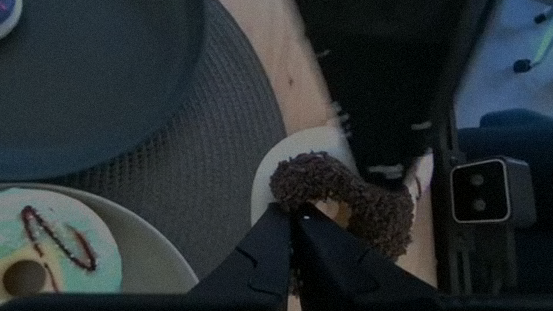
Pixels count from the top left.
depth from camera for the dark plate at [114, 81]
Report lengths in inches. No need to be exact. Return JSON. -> {"result_in": 9}
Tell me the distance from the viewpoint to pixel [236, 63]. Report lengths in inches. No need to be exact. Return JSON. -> {"result_in": 10}
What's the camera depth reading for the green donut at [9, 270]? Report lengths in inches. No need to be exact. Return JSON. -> {"result_in": 6}
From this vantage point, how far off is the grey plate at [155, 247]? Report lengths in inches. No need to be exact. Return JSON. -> {"result_in": 8}
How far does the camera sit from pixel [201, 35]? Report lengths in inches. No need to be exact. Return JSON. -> {"result_in": 9}
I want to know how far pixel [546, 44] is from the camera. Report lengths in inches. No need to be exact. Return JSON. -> {"result_in": 78}
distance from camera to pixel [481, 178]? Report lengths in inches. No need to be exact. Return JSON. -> {"result_in": 11}
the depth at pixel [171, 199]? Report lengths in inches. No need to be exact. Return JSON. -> {"result_in": 9}
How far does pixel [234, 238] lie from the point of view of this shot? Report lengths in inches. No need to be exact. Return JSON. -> {"result_in": 9}
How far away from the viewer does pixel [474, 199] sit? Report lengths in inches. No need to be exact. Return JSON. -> {"result_in": 11}
